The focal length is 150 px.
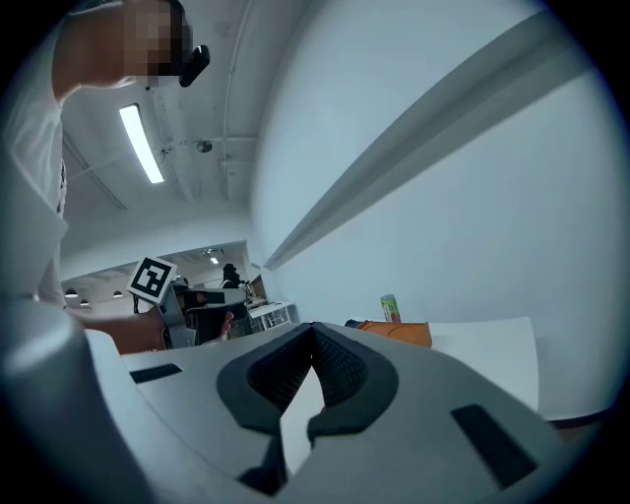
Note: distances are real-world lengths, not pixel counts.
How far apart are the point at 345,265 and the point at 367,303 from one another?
0.305 meters

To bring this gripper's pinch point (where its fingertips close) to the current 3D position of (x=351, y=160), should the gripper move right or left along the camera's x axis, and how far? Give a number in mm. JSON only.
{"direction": "right", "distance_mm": 179}

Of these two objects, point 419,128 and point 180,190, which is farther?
point 180,190

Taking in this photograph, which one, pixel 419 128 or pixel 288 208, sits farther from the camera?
pixel 288 208

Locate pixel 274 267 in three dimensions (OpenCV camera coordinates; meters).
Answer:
(-0.720, 0.295, 2.677)

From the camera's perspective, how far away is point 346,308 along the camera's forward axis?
1116 millimetres

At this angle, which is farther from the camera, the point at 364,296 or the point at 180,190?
the point at 180,190

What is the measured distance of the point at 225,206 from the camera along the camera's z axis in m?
2.914

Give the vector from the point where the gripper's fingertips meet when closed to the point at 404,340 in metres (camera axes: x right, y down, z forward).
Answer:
(0.259, 0.194, 0.234)

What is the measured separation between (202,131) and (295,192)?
1.833 meters

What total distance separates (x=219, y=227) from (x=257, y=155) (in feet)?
5.616

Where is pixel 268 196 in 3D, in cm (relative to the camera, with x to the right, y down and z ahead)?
(-55.0, -67.0, 171.8)

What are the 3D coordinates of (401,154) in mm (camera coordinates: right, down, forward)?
(395, -437, 544)

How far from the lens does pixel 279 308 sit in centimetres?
195.3

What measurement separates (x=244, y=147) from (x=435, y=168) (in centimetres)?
240.1

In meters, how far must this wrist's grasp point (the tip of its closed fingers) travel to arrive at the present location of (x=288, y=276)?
2.053

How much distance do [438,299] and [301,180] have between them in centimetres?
106.3

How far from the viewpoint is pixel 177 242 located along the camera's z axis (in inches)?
90.95

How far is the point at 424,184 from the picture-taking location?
502 millimetres

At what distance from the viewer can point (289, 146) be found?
40.90 inches

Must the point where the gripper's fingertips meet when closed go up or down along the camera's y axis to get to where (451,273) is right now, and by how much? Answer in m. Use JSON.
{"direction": "down", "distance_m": 0.036}

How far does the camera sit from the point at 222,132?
1.444 meters

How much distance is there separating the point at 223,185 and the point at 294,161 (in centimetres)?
248.4

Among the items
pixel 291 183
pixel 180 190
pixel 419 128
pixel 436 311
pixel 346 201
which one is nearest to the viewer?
pixel 419 128

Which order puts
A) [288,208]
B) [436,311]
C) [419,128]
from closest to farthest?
[419,128], [436,311], [288,208]

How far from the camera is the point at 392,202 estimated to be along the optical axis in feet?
2.136

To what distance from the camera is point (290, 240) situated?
1.615 m
